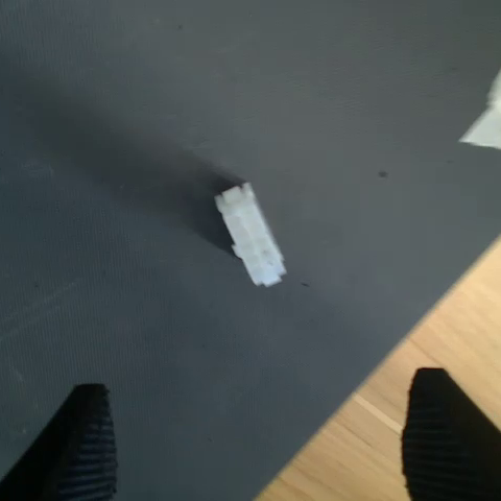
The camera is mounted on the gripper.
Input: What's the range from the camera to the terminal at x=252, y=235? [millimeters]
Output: 183 millimeters
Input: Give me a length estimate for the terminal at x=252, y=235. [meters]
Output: 0.03 meters
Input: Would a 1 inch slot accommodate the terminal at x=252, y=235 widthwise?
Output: yes
